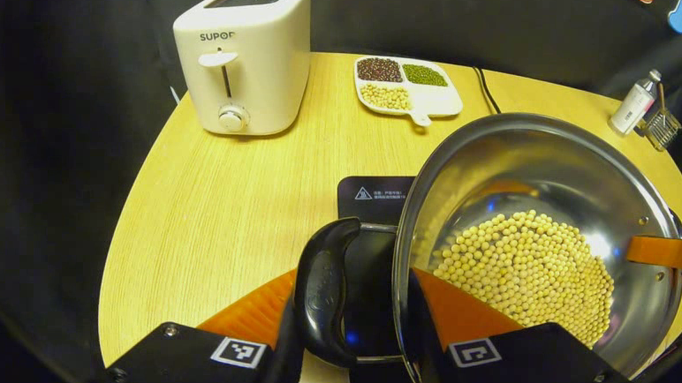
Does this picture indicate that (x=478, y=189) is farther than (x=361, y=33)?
No

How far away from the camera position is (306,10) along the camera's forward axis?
279 millimetres

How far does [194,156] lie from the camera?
29.7cm

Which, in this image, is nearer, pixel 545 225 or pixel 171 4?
pixel 545 225

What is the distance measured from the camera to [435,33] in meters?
0.41

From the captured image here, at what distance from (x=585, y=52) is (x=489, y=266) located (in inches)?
23.05

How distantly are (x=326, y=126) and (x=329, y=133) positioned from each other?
1.4cm

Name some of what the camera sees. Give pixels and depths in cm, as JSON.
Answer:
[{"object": "steel pot", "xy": [500, 176], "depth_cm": 19.9}, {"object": "white toaster", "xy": [245, 56], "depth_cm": 21.8}, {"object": "black induction cooktop", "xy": [372, 193], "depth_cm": 22.6}]

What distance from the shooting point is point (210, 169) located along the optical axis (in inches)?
11.36

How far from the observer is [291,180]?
28.8 centimetres

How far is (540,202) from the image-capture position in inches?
8.25

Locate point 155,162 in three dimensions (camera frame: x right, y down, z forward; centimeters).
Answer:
(-22.5, -3.0, 28.7)

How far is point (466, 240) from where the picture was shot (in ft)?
0.64

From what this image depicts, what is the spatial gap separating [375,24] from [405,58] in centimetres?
9.8

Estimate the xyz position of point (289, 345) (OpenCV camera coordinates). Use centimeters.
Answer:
(-1.8, 6.2, 8.4)

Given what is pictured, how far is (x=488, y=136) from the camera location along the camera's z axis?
6.39 inches

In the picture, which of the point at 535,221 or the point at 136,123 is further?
the point at 136,123

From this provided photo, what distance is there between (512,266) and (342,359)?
6.15 inches
